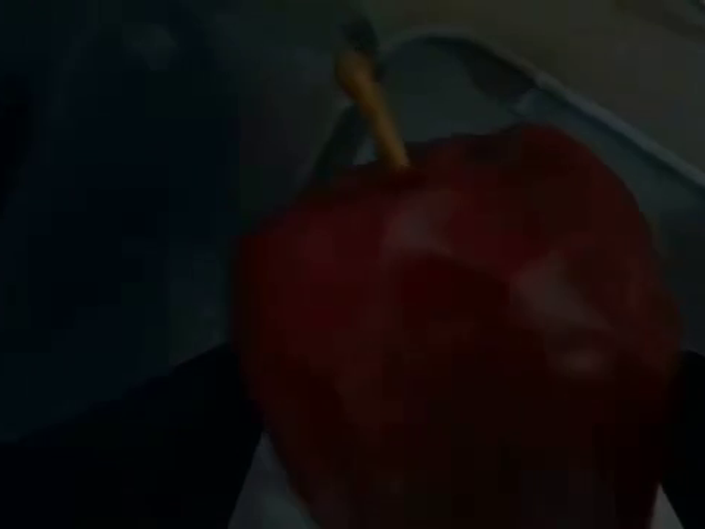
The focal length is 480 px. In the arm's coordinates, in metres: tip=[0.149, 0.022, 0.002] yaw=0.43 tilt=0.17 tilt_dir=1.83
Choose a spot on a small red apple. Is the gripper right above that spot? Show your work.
Small red apple: pixel (463, 324)
Where the gripper would land: (450, 351)
Error right in the picture ≈ -0.002 m
Error up in the picture ≈ 0.017 m
Picture right, in the arm's axes = (cos(yaw), sin(yaw)) = (cos(0.43), sin(0.43)) = (0.909, 0.417)
Picture up, in the arm's axes = (-sin(yaw), cos(yaw)) = (-0.417, 0.909)
Move = error right × picture right + error up × picture up = -0.002 × (0.909, 0.417) + 0.017 × (-0.417, 0.909) = (-0.009, 0.015) m
Goal = tip + move = (0.149, 0.022) + (-0.009, 0.015) = (0.140, 0.037) m
Distance to move = √((-0.009)² + 0.015²) = 0.017 m
Lined up (within 0.02 m)? 0.017 < 0.02, so yes
